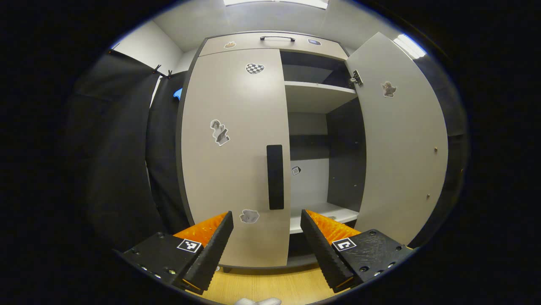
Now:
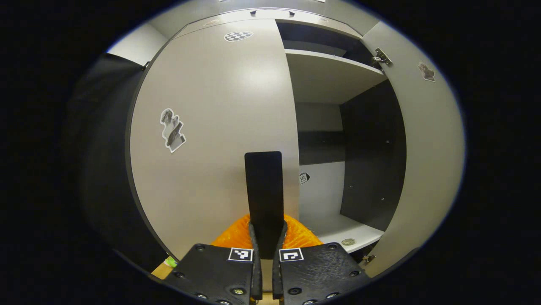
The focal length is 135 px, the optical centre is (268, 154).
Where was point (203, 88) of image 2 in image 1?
[236, 110]
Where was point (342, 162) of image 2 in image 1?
[327, 159]
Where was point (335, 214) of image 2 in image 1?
[324, 201]
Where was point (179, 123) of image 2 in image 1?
[225, 129]
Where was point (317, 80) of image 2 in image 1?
[306, 99]
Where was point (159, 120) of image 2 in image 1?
[209, 126]
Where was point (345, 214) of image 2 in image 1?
[331, 202]
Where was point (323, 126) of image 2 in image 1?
[312, 131]
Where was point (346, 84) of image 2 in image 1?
[328, 100]
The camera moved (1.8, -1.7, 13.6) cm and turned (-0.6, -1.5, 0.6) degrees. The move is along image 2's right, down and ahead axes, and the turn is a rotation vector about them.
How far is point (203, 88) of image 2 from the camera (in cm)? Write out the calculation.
Same point in image 1: (236, 110)
Lens distortion: too large to triangulate
Estimated depth ≈ 13.6 cm
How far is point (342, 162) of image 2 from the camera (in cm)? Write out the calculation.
Same point in image 1: (327, 159)
Lens distortion: too large to triangulate
Estimated depth ≈ 44.1 cm
